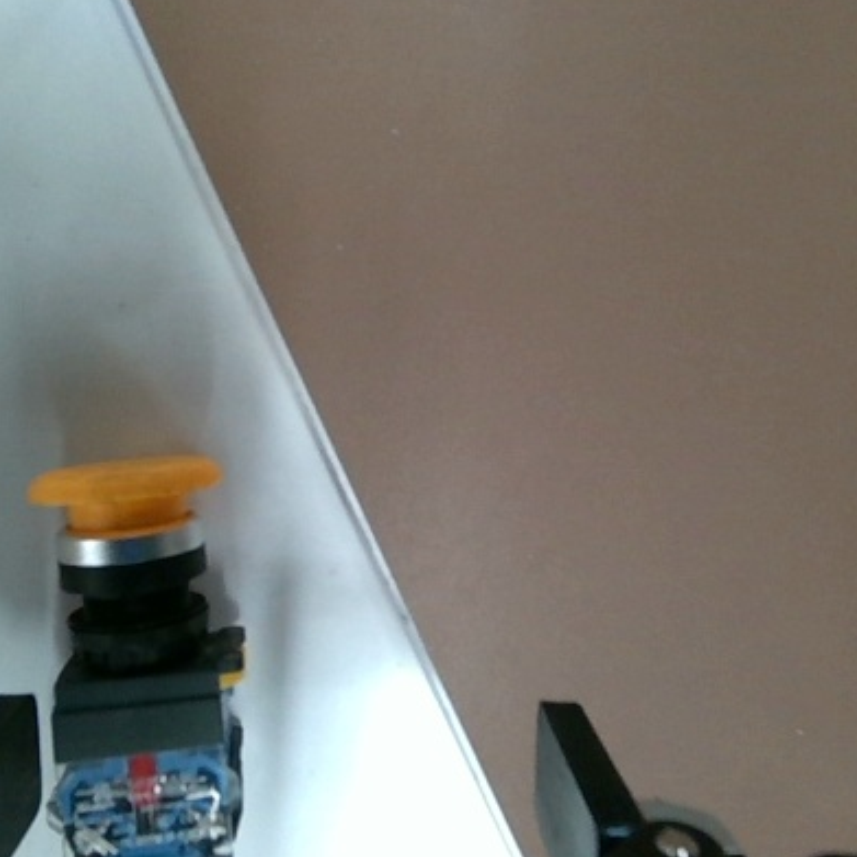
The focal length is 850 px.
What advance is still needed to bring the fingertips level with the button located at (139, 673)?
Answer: around 7 mm
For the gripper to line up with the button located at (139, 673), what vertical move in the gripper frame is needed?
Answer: 7 mm up
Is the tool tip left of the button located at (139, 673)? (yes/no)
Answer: no
